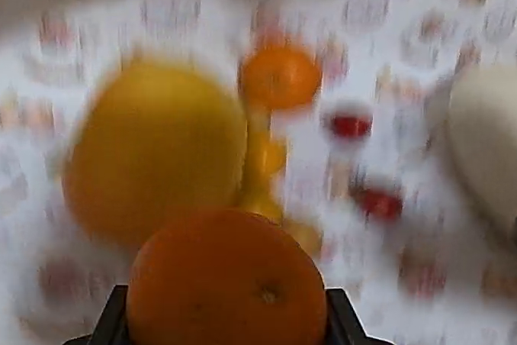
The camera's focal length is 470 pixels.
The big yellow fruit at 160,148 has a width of 7.2 centimeters.
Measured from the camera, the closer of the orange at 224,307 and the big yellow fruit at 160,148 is the orange.
